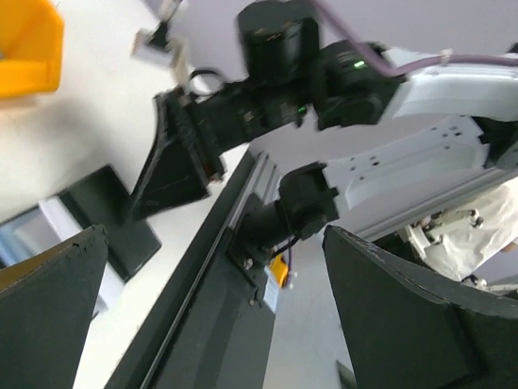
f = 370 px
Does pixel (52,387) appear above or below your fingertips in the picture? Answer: below
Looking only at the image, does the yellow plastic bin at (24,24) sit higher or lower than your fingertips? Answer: higher
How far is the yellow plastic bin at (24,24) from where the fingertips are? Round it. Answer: 12 inches
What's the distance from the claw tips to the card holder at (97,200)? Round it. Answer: 10 inches
